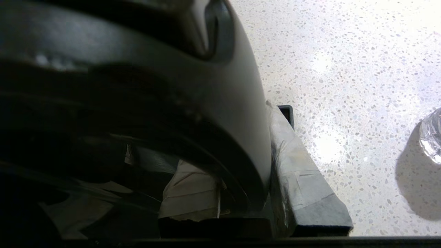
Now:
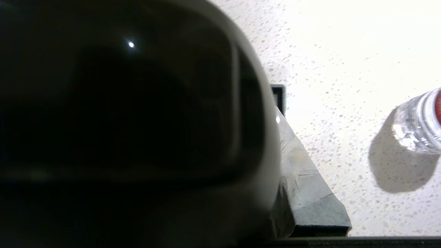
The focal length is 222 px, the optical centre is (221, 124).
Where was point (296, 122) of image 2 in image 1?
[308, 142]
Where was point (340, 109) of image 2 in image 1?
[355, 126]
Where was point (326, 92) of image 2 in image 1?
[338, 110]
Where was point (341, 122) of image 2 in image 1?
[359, 141]
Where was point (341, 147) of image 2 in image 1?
[361, 168]
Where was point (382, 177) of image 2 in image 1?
[417, 201]
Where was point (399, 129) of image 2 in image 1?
[428, 145]
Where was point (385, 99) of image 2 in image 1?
[406, 113]
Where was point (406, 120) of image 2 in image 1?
[434, 134]
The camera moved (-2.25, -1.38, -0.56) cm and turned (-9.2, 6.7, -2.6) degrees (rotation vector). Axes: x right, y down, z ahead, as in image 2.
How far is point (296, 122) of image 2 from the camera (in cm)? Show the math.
Match in image 1: (308, 142)
Lens distortion: small
Corrected for the turn = (308, 142) rotated by (9.2, -6.7, 2.6) degrees = (279, 109)
Disparity in x = 279 - 296 = -17 px
Pixels from centre = 279 - 221 = 58 px
Depth = (focal length × move right - pixels from centre × move ahead) / disparity = (222 × (-2.25) - 58 × (-0.56)) / (-17) = (-499.5 - (-32.48)) / (-17) = -467.02 / (-17) = 27.5 cm
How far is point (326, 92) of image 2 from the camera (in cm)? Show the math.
Match in image 1: (338, 110)
Lens distortion: small
Corrected for the turn = (338, 110) rotated by (9.2, -6.7, 2.6) degrees = (310, 80)
Disparity in x = 310 - 326 = -16 px
Pixels from centre = 310 - 221 = 89 px
Depth = (focal length × move right - pixels from centre × move ahead) / disparity = (222 × (-2.25) - 89 × (-0.56)) / (-16) = (-499.5 - (-49.84)) / (-16) = -449.66 / (-16) = 28.1 cm
